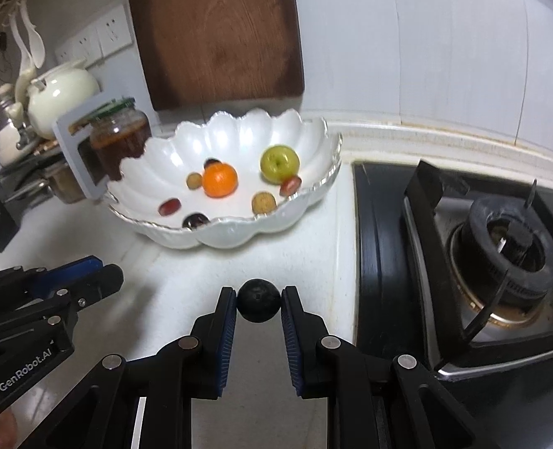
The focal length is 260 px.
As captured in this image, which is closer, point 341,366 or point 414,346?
point 341,366

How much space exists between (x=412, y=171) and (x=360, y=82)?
0.502 ft

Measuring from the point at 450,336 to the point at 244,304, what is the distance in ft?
0.421

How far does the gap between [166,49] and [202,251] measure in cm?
32.9

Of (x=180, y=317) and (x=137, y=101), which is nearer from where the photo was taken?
(x=180, y=317)

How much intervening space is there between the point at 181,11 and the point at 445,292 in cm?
46.1

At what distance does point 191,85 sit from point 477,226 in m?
0.422

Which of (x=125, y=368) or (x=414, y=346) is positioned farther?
(x=414, y=346)

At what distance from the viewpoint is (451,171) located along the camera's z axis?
316 millimetres

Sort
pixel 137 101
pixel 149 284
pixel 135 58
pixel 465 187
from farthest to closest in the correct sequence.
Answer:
pixel 137 101, pixel 135 58, pixel 149 284, pixel 465 187

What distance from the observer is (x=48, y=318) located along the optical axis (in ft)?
0.258

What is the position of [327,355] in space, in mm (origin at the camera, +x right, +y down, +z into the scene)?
(17, 41, 73)

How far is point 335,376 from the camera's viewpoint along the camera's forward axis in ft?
0.210

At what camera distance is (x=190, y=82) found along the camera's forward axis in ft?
1.144

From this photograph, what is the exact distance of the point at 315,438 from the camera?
12.1 cm

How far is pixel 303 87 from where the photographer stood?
327 mm

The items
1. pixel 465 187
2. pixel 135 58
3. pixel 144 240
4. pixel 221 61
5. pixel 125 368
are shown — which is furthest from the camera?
pixel 135 58

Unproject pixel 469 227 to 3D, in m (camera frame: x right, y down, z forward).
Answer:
(0.170, 0.002, 0.179)

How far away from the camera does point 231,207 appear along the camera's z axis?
29.8 centimetres

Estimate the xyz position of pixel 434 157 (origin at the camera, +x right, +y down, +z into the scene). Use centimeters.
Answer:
(26.5, -11.1, 36.0)

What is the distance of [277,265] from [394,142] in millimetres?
287

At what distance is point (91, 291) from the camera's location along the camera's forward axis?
0.115m

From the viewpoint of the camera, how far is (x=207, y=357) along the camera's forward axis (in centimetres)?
7.3
